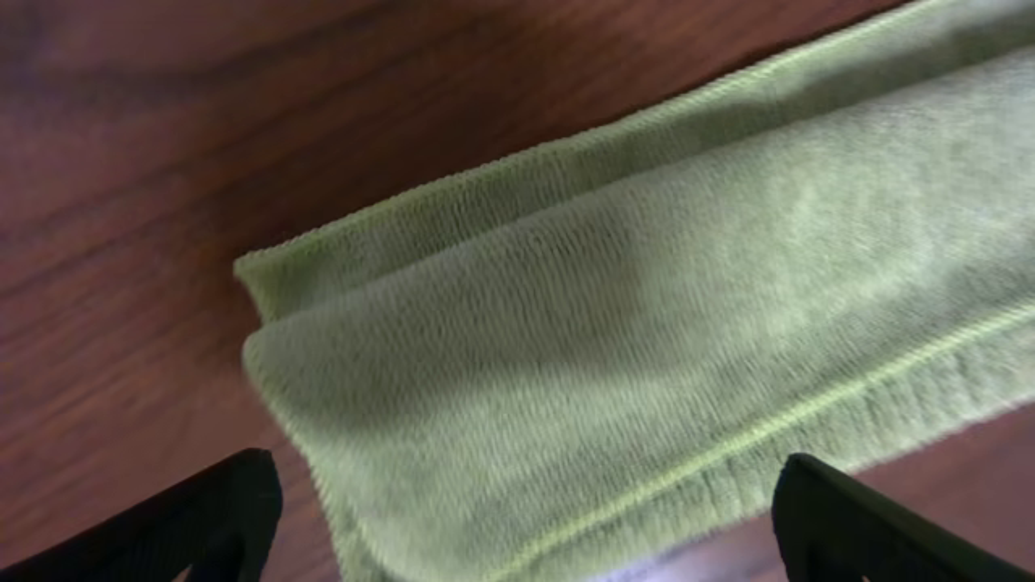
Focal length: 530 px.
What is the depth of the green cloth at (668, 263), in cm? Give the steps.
Actual size ≈ 12.1 cm
Opposite edges: (616, 123), (760, 509)
Apparent size = √((760 - 616)² + (509 - 123)²) = 412 px
Depth = focal length × actual size / apparent size = 530 × 12.1 / 412 = 15.6 cm
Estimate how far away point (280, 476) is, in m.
0.15
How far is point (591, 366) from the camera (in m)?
0.14
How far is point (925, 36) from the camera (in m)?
0.16
